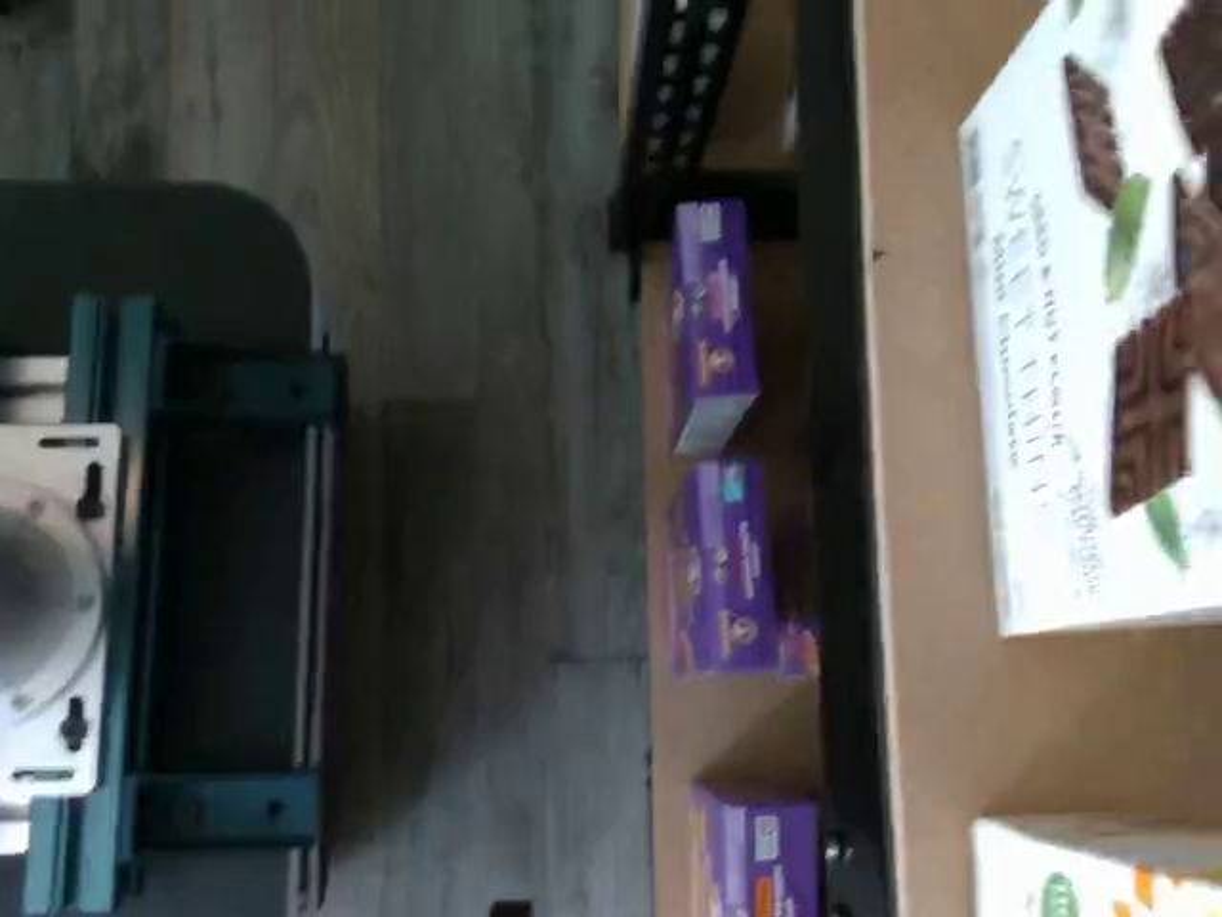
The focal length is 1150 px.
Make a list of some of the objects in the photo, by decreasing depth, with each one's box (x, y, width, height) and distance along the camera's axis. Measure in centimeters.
- purple box: [672, 201, 88, 254]; 78.6 cm
- purple box: [670, 460, 111, 212]; 75.5 cm
- purple box: [691, 787, 128, 130]; 72.3 cm
- white food box: [974, 816, 248, 101]; 25.1 cm
- white food box: [960, 0, 262, 634]; 24.9 cm

